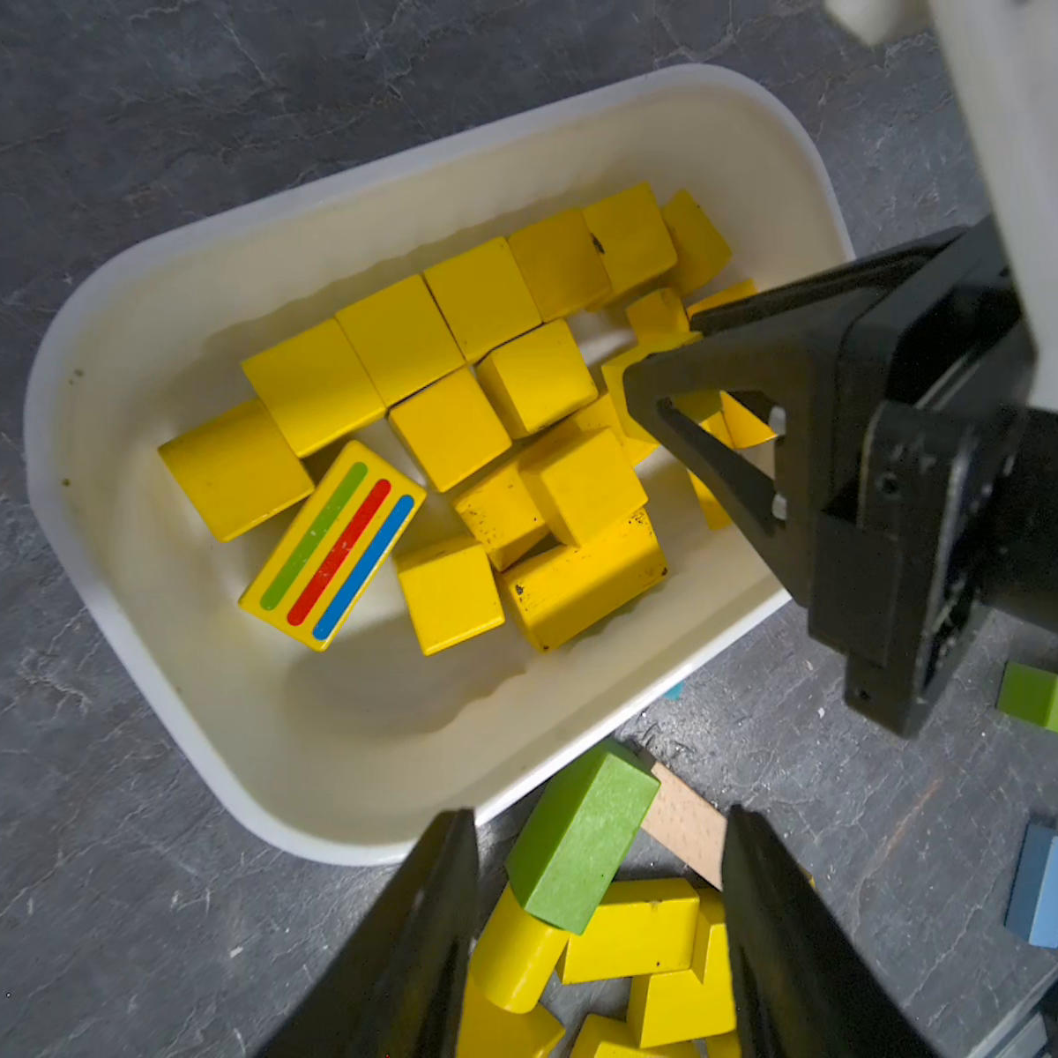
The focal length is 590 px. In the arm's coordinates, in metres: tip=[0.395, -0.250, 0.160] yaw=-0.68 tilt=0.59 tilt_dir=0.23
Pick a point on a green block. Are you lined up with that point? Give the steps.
Green block: pixel (577, 833)
Spot straight below the gripper: (454, 651)
Error right in the image ~ 0.041 m
Error up in the image ~ -0.062 m
Image right, in the arm's axes = (cos(yaw), sin(yaw)) = (cos(-0.68), sin(-0.68)) = (0.778, -0.629)
Image up, in the arm's axes = (-sin(yaw), cos(yaw)) = (0.629, 0.778)
Move = error right * image right + error up * image up = 0.041 * (0.778, -0.629) + (-0.062) * (0.629, 0.778) = (-0.007, -0.074) m
Target = tip + move = (0.395, -0.250) + (-0.007, -0.074) = (0.388, -0.324) m
Distance to move = sqrt((-0.007)**2 + (-0.074)**2) = 0.074 m
Lined up (within 0.02 m)? 0.074 >= 0.02, so no
